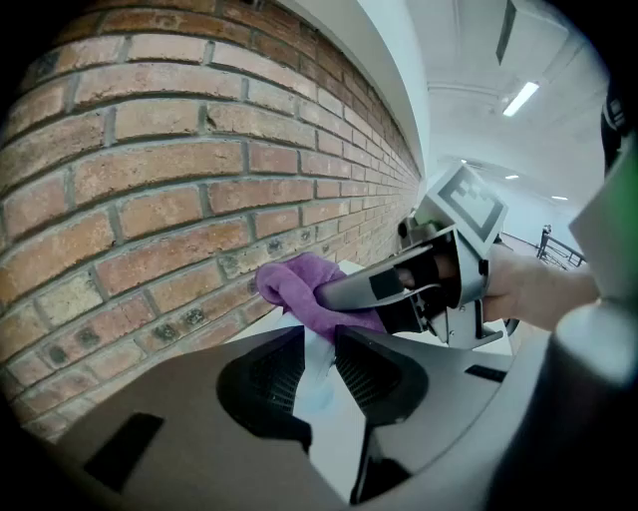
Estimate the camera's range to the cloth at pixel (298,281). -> 13.4 centimetres.
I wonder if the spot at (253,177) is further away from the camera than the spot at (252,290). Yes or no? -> No.
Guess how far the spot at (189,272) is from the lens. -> 18.4 centimetres.
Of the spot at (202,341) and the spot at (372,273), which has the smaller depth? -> The spot at (372,273).
